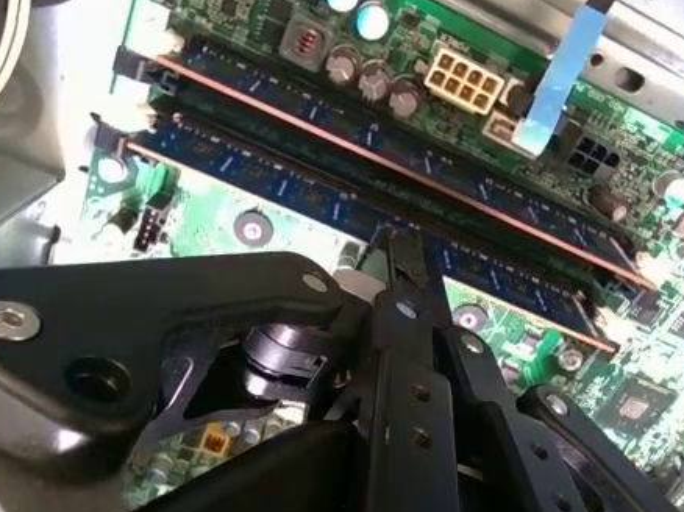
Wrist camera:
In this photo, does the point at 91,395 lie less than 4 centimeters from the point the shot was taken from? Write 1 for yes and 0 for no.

0

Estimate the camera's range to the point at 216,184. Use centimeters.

The point at 216,184 sits about 15.9 centimeters away.

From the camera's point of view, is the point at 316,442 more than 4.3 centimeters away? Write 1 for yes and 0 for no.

1

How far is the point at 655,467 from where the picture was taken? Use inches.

About 8.6 inches.

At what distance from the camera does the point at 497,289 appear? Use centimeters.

Its depth is about 16.9 centimeters.

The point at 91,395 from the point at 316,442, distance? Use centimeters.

Close to 2.8 centimeters.

